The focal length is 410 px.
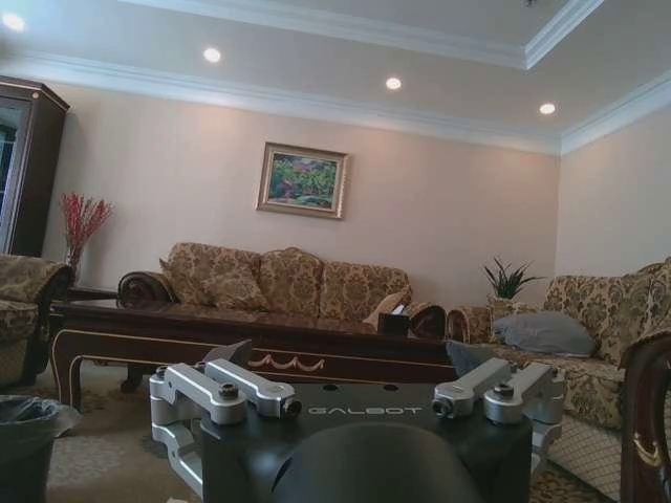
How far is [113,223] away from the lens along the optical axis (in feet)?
11.772

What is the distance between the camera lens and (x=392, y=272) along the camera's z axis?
352.6 cm

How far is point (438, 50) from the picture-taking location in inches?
117.43

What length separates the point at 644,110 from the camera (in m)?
3.159

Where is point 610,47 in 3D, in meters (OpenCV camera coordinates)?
(1.891, -1.397, 2.729)

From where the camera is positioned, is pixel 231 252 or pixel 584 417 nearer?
pixel 584 417

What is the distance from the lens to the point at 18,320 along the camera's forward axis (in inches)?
73.16

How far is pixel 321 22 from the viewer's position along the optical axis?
9.507ft

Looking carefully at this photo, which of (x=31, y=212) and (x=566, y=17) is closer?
(x=566, y=17)

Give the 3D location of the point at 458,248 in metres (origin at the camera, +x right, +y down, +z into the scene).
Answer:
(1.222, -0.056, 3.887)

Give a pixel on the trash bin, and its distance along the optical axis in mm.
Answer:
(23, 445), 1003 mm

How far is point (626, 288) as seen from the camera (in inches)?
86.77

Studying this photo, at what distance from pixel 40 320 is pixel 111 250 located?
1552mm

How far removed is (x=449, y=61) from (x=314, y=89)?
49.10 inches

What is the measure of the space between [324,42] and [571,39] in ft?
5.527

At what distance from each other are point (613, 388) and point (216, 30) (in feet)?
10.646

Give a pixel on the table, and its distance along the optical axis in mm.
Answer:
(211, 340), 1626 mm

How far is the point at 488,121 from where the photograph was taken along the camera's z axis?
399.3 cm

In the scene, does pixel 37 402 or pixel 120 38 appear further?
pixel 120 38
